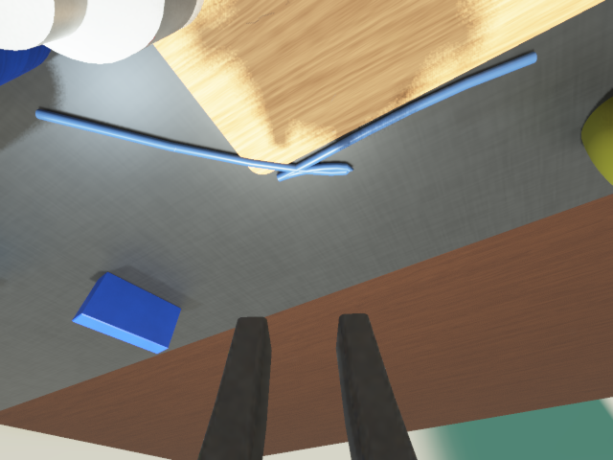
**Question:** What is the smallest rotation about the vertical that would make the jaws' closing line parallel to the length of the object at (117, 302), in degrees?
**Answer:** 53

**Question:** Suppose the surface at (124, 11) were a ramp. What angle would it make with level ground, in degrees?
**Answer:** 60

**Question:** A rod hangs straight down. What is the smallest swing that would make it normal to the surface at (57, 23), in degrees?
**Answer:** 90

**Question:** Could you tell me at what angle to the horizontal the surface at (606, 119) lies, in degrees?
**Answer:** 73

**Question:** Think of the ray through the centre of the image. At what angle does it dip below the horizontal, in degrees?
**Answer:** 48

